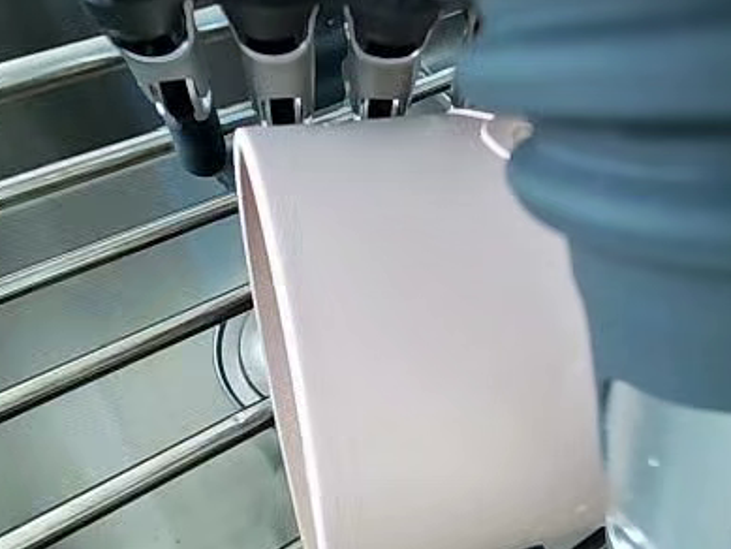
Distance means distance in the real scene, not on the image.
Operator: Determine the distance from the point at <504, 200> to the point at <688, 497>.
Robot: 0.047 meters.
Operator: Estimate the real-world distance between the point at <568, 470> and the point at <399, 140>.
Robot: 0.058 meters.
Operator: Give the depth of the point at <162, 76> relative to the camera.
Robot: 0.144 meters.
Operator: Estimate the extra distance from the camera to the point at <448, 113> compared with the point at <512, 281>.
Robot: 0.022 meters.
